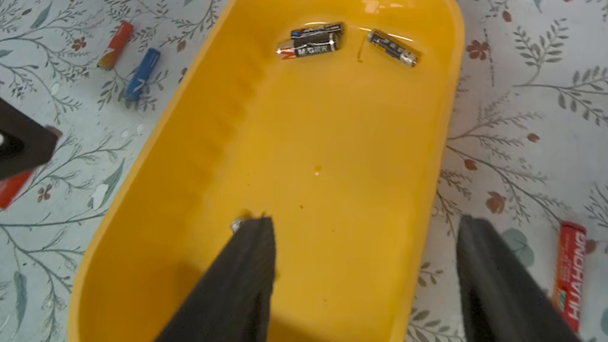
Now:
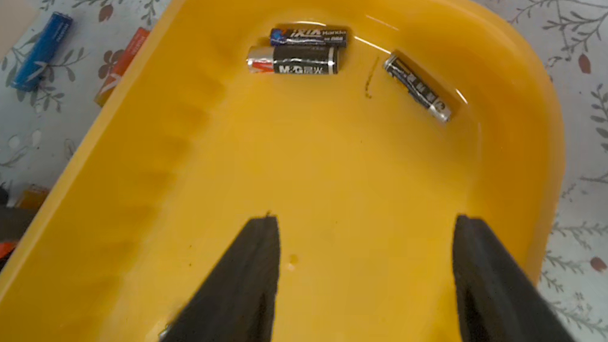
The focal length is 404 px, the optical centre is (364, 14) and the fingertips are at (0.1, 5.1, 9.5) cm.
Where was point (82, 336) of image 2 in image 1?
[175, 240]
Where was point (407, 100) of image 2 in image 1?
[385, 57]
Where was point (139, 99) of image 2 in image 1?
[204, 76]
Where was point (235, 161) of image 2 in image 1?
[274, 118]
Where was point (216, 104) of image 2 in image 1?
[259, 83]
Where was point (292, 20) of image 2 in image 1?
[305, 23]
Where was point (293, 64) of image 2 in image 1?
[307, 47]
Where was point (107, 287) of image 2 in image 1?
[193, 202]
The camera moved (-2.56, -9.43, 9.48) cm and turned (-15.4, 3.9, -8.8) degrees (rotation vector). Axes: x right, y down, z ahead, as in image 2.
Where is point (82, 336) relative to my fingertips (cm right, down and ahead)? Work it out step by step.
Match in image 1: (175, 240)
Lens distortion: small
Without the rotation = (175, 240) rotated by (15.4, -3.9, 8.8) degrees = (138, 89)
Disparity in y = 89 - 336 = -247 px
Pixels from centre = 89 - 14 = 75 px
Depth = (focal length * move down - pixels from centre * move ahead) / disparity = (404 * (-9.43) - 75 * 9.48) / (-247) = (-3809.72 - 711) / (-247) = -4520.72 / (-247) = 18.3 cm
Right of the camera ~ -12.8 cm
Down from the camera ~ 13.7 cm
Offset = (right, down, depth) - fingertips = (-12.8, 13.7, 18.3) - (0.1, 5.1, 9.5) = (-12.9, 8.6, 8.8) cm
Would the fingertips close on that exact spot? no
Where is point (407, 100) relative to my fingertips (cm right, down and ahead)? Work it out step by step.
Match in image 1: (385, 57)
Lens distortion: small
Without the rotation = (385, 57) rotated by (15.4, -3.9, 8.8) degrees = (359, -51)
Disparity in y = -51 - 100 = -151 px
Pixels from centre = -51 - 14 = -65 px
Depth = (focal length * move down - pixels from centre * move ahead) / disparity = (404 * (-9.43) - (-65) * 9.48) / (-151) = (-3809.72 - (-616.2)) / (-151) = -3193.52 / (-151) = 21.1 cm
Right of the camera ~ 2.3 cm
Down from the camera ~ 4.2 cm
Offset = (right, down, depth) - fingertips = (2.3, 4.2, 21.1) - (0.1, 5.1, 9.5) = (2.2, -0.9, 11.6) cm
Would the fingertips close on that exact spot? no
